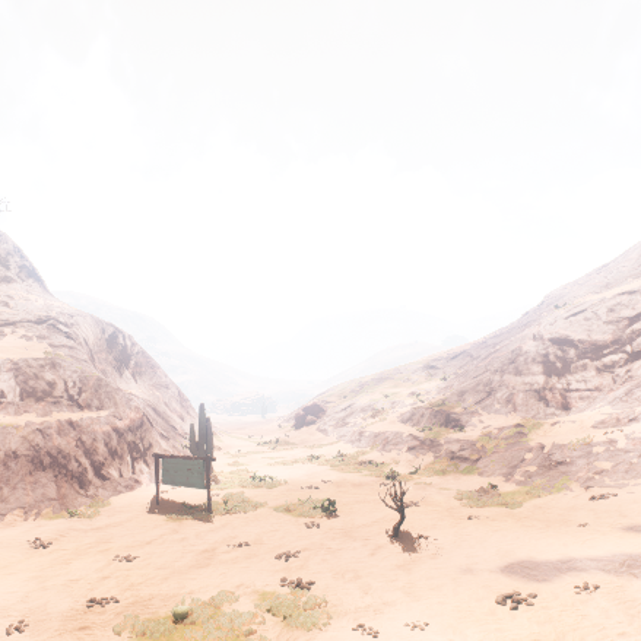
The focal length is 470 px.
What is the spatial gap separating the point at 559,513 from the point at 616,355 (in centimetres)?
1572

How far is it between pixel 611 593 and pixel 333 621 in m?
5.78

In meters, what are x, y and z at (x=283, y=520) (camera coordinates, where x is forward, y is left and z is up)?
(16.32, 1.38, -7.34)

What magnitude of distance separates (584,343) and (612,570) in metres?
22.2

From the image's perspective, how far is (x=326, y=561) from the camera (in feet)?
40.4

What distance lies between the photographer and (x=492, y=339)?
5087 centimetres

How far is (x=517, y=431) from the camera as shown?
25384mm

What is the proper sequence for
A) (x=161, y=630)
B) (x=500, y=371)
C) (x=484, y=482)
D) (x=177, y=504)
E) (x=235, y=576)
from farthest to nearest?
1. (x=500, y=371)
2. (x=484, y=482)
3. (x=177, y=504)
4. (x=235, y=576)
5. (x=161, y=630)

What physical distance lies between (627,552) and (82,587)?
43.6 feet

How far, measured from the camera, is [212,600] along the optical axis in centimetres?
972

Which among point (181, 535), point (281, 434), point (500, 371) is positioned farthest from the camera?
point (281, 434)

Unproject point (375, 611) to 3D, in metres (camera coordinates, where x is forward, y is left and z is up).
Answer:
(9.53, -1.14, -6.17)

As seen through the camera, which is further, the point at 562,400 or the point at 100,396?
the point at 562,400

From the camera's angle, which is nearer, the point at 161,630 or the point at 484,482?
the point at 161,630

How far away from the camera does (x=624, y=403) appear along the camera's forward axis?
80.1 ft

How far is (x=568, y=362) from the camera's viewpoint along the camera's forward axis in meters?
30.8

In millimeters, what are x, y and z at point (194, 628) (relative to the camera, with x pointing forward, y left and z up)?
(8591, 2527, -6215)

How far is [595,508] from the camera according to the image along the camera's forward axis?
1589cm

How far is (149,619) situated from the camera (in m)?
8.87

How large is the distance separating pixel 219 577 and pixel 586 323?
2846 cm

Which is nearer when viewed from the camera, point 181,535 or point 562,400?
point 181,535

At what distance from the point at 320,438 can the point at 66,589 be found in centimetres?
3270

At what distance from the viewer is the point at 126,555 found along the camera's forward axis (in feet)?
41.1
